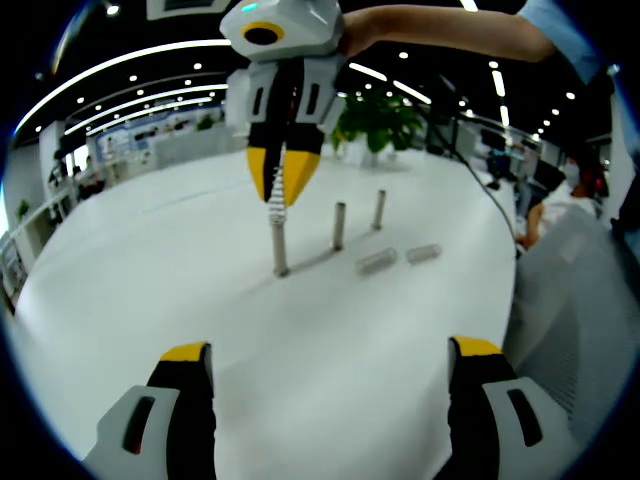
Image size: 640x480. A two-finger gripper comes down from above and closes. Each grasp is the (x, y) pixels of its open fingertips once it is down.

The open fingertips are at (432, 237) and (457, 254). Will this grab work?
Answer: No

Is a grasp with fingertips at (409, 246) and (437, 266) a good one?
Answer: Yes

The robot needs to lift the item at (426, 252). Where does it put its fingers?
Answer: [[406, 246], [446, 265]]

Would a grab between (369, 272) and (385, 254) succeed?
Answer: No

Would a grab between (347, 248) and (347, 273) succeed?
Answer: No

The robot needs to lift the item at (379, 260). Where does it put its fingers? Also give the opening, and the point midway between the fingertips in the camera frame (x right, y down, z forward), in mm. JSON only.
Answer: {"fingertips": [[365, 253], [392, 273]], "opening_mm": 43, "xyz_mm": [58, 20, 233]}

